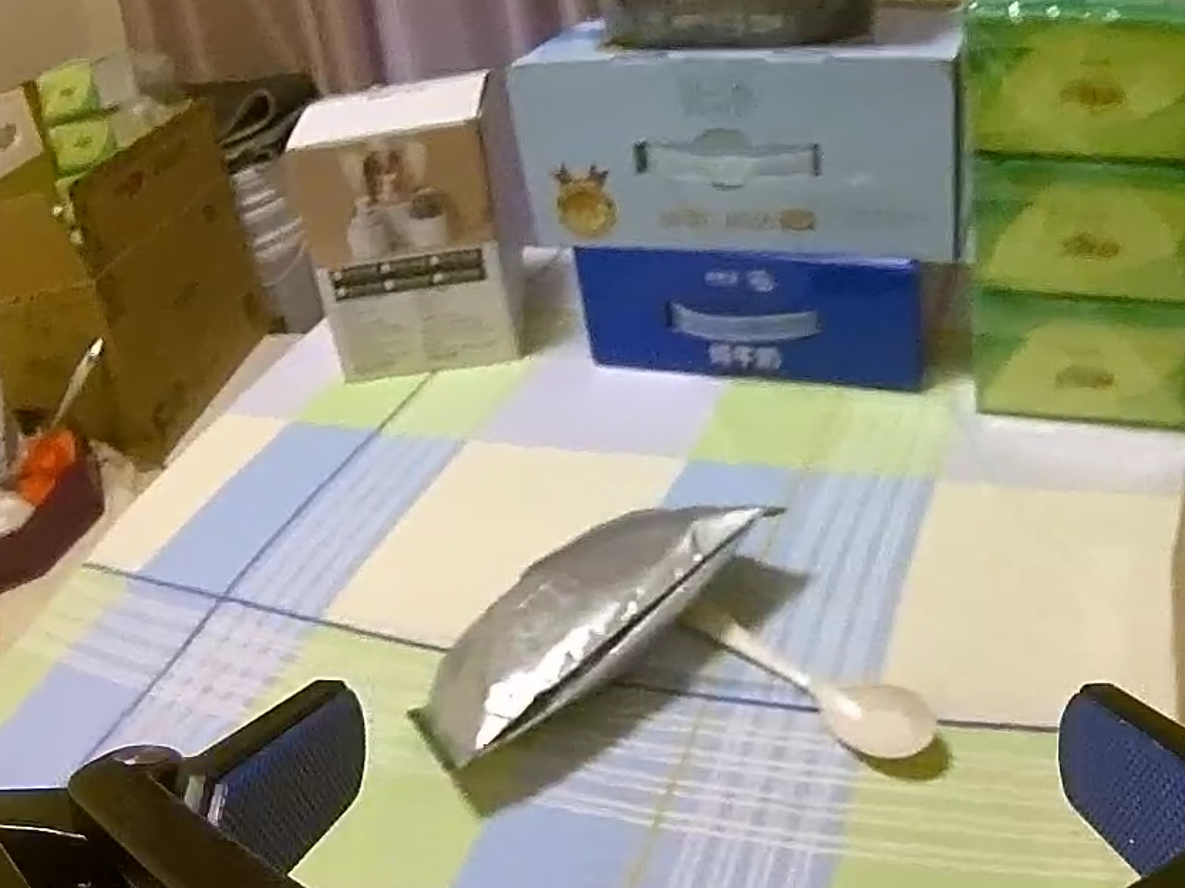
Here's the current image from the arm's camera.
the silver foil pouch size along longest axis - 161 millimetres.
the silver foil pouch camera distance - 456 millimetres.
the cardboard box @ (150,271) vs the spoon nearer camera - The spoon.
